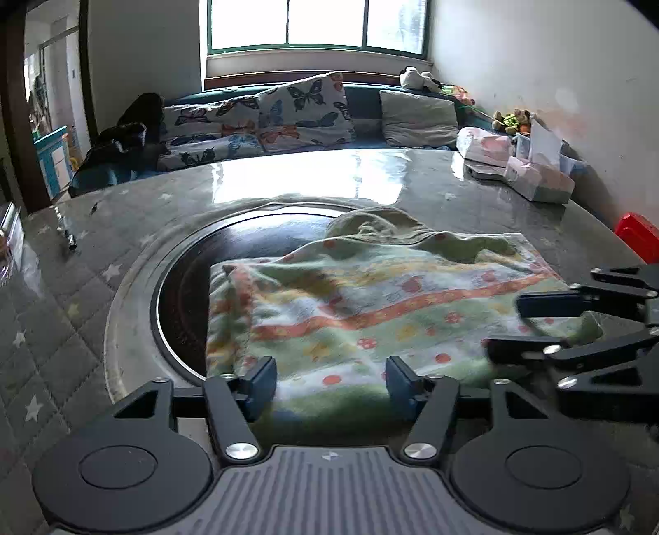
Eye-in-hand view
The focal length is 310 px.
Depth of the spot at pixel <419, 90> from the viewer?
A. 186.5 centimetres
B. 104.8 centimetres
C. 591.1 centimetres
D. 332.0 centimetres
A. 186.5 centimetres
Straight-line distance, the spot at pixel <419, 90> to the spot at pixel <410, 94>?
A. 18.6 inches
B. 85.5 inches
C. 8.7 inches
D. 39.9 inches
C. 8.7 inches
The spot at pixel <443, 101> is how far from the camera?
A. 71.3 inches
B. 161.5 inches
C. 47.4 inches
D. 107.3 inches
A. 71.3 inches
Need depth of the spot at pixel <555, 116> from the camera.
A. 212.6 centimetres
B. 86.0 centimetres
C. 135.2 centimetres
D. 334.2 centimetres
C. 135.2 centimetres
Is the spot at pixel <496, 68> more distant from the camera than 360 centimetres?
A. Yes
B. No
B. No
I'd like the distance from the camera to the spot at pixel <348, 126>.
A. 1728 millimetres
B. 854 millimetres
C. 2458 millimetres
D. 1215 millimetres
A. 1728 millimetres
